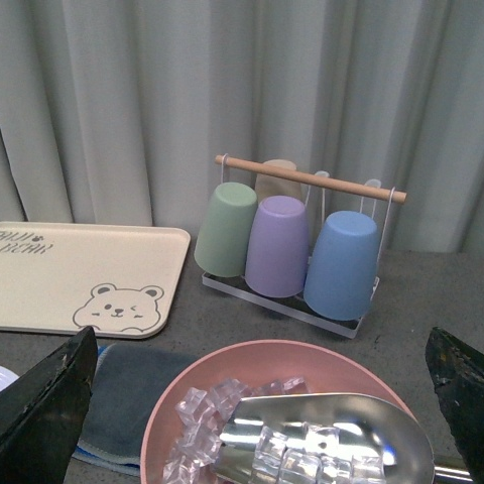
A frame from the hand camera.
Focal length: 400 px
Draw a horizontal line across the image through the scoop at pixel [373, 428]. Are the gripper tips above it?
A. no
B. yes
B
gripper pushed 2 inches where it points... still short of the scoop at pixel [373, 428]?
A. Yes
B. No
A
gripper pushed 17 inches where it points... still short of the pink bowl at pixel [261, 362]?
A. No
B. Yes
A
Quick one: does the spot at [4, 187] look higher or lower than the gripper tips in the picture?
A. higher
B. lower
A
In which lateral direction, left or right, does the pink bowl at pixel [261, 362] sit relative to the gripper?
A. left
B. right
B
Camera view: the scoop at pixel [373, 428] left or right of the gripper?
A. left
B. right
B
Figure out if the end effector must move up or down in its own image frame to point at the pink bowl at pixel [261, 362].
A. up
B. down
B
